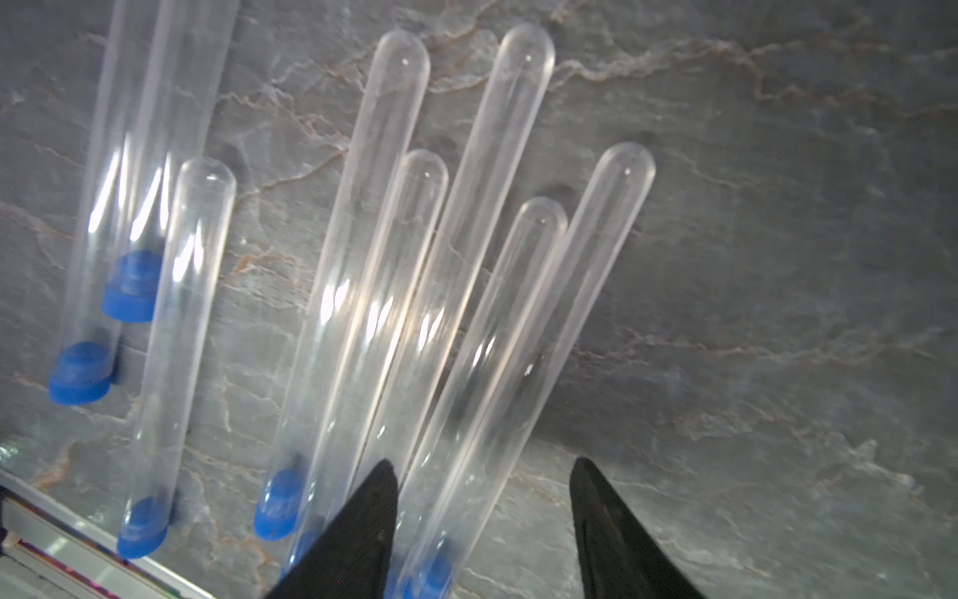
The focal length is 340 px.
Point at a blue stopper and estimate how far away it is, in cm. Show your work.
Position in the image: (134, 283)
Edge pixels: (109, 281), (156, 290)
Apparent size = sqrt((156 - 109)^2 + (290 - 281)^2) = 48 px
True size ≈ 1.5 cm
Distance = focal length * true size / apparent size = 340 * 1.5 / 48 = 10.6 cm
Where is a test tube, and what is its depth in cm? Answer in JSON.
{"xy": [201, 210], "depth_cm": 11.0}
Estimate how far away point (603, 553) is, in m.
0.071
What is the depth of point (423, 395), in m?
0.112
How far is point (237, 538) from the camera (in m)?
0.146
